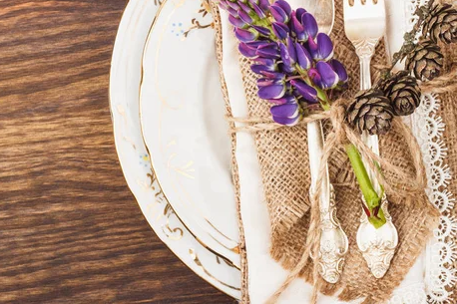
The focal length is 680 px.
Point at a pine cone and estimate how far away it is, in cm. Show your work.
Location: (370, 113)
Edges: (351, 103), (390, 123)
Apparent span = sqrt((390 - 351)^2 + (123 - 103)^2) = 44 px
Actual span ≈ 2.4 cm
Distance from the camera = focal length * actual span / apparent span = 680 * 2.4 / 44 = 37.1 cm
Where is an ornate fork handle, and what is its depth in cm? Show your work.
Location: (366, 231)
Edges: (366, 48), (380, 277)
Apparent span = sqrt((380 - 366)^2 + (277 - 48)^2) = 229 px
Actual span ≈ 13.8 cm
Distance from the camera = focal length * actual span / apparent span = 680 * 13.8 / 229 = 41.0 cm
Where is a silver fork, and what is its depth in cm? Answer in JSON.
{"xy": [366, 43], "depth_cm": 41.2}
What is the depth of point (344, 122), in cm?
39.0
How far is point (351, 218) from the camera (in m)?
0.42
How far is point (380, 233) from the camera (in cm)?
40.7
